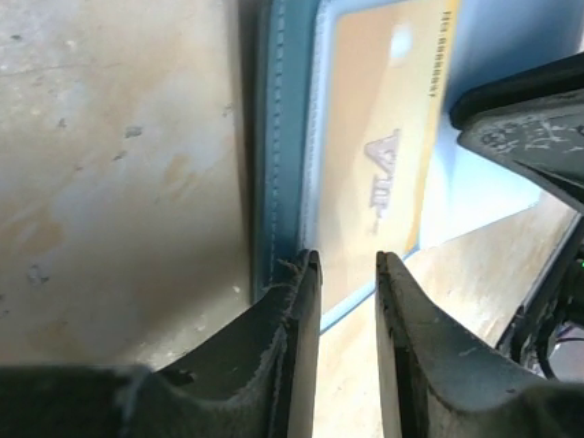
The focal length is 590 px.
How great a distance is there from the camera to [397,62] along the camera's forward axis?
0.146 meters

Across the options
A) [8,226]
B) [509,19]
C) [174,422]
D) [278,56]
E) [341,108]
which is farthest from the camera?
[509,19]

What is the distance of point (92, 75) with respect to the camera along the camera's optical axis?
95 millimetres

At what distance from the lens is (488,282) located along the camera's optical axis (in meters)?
0.321

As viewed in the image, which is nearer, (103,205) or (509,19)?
(103,205)

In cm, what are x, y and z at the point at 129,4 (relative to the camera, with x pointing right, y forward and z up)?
(-2.6, 9.5, 3.4)

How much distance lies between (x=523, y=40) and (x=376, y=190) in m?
0.077

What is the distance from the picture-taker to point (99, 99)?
0.097 metres

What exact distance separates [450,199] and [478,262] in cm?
9.8

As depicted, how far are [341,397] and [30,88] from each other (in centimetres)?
16.0

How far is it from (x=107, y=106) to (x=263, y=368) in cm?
5.0

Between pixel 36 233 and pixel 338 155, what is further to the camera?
pixel 338 155

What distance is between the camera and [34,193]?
0.311ft

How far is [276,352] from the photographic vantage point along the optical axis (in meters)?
0.095

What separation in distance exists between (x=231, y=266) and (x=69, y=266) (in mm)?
42

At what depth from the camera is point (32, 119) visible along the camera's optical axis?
0.090 meters

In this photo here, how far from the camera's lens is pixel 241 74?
0.120 m

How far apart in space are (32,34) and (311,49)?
0.176 feet

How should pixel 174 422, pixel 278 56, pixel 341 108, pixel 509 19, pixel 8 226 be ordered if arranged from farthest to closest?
pixel 509 19 > pixel 341 108 > pixel 278 56 > pixel 8 226 > pixel 174 422

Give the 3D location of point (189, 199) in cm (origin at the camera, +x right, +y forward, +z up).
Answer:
(-2.0, 12.1, 0.4)

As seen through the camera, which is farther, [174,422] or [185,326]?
[185,326]

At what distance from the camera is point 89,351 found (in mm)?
115

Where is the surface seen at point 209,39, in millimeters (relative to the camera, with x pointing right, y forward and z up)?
(-15, 110, 34)
